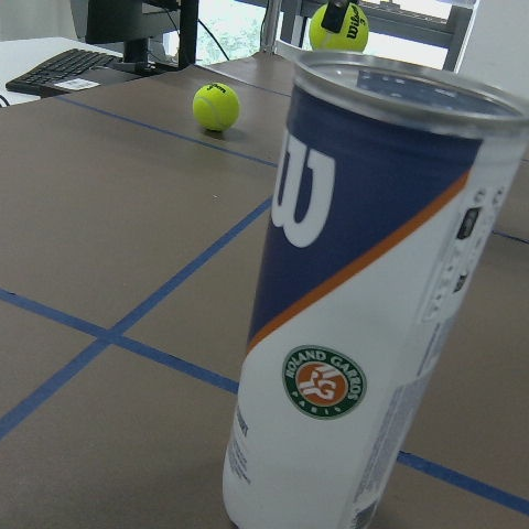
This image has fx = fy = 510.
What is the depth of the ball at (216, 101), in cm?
70.5
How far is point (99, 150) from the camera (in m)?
0.613
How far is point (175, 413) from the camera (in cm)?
29.6
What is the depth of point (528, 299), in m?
0.493
